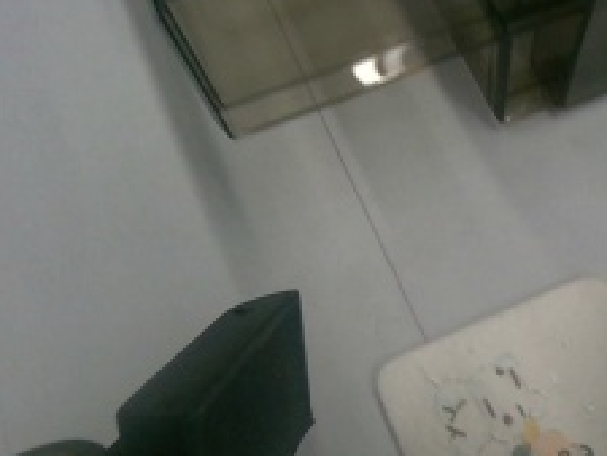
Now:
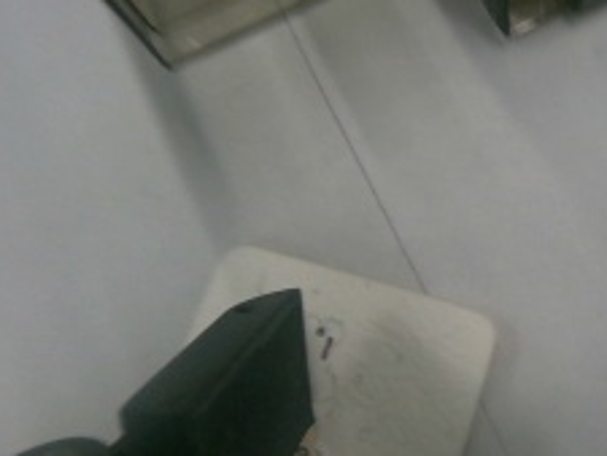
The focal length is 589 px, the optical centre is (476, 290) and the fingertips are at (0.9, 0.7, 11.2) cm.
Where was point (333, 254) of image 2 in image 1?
[341, 294]
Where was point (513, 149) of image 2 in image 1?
[502, 215]
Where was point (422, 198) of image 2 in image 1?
[422, 249]
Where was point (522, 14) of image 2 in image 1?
[514, 106]
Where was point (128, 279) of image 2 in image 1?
[151, 307]
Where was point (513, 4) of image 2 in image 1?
[509, 96]
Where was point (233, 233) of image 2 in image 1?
[252, 273]
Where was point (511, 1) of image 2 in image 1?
[508, 94]
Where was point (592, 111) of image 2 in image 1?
[568, 189]
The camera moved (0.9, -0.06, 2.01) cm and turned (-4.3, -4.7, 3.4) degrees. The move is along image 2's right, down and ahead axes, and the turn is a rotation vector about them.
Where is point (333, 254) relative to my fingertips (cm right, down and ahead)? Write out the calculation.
Match in image 1: (341, 294)
Lens distortion: small
With the camera's turn undone = (341, 294) rotated by (4.3, 4.7, -3.4) degrees = (390, 256)
Disparity in x = 390 − 333 = 57 px
Pixels from centre = 390 − 476 = -86 px
Depth = (focal length × move right − pixels from centre × move ahead) / disparity = (589 × 0.9 − (-86) × 2.01) / 57 = (530.1 − (-172.86)) / 57 = 702.96 / 57 = 12.3 cm
Right of the camera = (x − centre x) × depth / focal length = (333 − 476) × 12.3 / 589 = -3.0 cm
Down from the camera = (y − centre y) × depth / focal length = (254 − 290) × 12.3 / 589 = -0.8 cm
From the fingertips = (right, down, depth) − fingertips = (-3.0, -0.8, 12.3) − (0.9, 0.7, 11.2) = (-3.9, -1.5, 1.1) cm
Between the fingers? maybe
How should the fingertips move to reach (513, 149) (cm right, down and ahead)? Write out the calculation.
Match in image 1: (502, 215)
Lens distortion: small
With the camera's turn undone = (502, 215) rotated by (4.3, 4.7, -3.4) degrees = (545, 166)
Disparity in x = 545 − 513 = 32 px
Pixels from centre = 545 − 476 = 69 px
Depth = (focal length × move right − pixels from centre × move ahead) / disparity = (589 × 0.9 − 69 × 2.01) / 32 = (530.1 − 138.69) / 32 = 391.41 / 32 = 12.2 cm
Right of the camera = (x − centre x) × depth / focal length = (513 − 476) × 12.2 / 589 = 0.8 cm
Down from the camera = (y − centre y) × depth / focal length = (149 − 290) × 12.2 / 589 = -2.9 cm
From the fingertips = (right, down, depth) − fingertips = (0.8, -2.9, 12.2) − (0.9, 0.7, 11.2) = (-0.1, -3.6, 1.0) cm
Between the fingers? no
